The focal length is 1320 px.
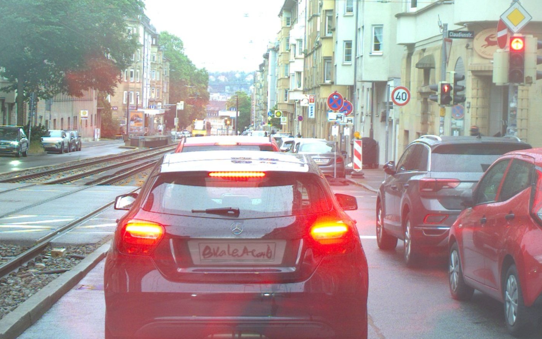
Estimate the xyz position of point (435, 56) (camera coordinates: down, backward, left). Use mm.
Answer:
(-3749, -43915, -5497)

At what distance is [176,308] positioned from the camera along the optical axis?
847 centimetres

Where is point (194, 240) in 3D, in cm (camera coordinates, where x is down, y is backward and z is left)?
(45, -839, 49)

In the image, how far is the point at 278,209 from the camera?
8.43 metres

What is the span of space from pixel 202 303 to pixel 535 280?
284cm

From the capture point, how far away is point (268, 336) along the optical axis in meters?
8.39

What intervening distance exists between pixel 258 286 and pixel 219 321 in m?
0.36

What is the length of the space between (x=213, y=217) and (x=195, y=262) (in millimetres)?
311

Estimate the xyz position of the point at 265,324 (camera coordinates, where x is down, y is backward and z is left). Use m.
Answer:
(0.97, -8.27, 0.03)

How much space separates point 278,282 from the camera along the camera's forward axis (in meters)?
8.40

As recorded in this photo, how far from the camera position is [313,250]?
841cm

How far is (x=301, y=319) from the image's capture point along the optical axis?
8.32 m

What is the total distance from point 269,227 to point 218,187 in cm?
42

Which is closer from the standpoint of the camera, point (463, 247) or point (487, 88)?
point (463, 247)

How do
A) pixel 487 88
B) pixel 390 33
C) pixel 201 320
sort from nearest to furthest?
1. pixel 201 320
2. pixel 487 88
3. pixel 390 33

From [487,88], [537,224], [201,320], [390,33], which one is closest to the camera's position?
[201,320]

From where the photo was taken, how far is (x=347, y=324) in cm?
842

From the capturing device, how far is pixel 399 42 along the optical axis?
57.6 m

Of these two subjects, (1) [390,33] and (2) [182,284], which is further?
(1) [390,33]

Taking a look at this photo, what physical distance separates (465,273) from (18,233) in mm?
8357

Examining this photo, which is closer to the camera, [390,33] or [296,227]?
[296,227]

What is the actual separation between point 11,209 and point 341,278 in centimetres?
1662

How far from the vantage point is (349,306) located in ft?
27.6
